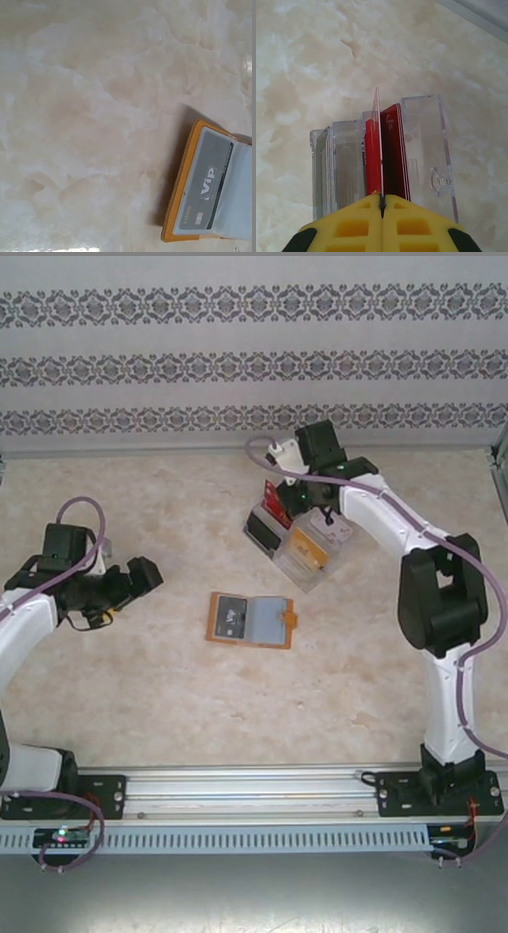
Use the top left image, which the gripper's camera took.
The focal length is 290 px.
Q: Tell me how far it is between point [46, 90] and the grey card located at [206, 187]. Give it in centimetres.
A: approximately 16 cm
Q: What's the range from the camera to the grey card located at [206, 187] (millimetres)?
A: approximately 256 mm
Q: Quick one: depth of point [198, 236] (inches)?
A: approximately 10 in
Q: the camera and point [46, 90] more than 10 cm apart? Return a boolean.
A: true
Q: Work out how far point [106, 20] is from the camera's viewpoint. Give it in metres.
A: approximately 0.19 m
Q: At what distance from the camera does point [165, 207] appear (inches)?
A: approximately 10 in
